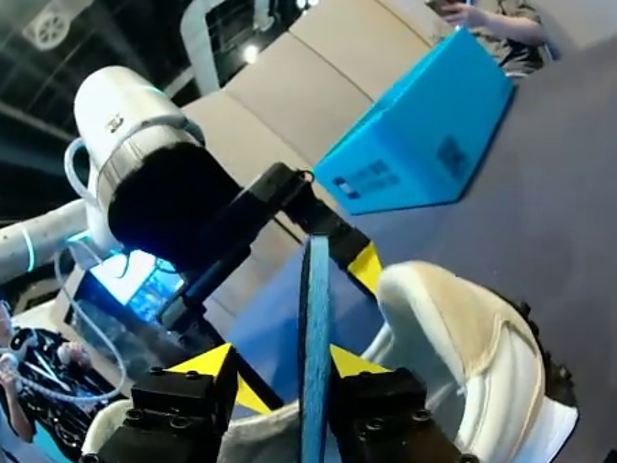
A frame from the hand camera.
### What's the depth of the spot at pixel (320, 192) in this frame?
Roughly 219 cm from the viewpoint.

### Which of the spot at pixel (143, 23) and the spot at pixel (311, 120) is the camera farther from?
The spot at pixel (143, 23) is deeper.

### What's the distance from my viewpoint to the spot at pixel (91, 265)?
The depth is 52 cm.

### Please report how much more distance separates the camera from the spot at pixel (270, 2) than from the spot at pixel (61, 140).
Roughly 97 cm farther from the camera.

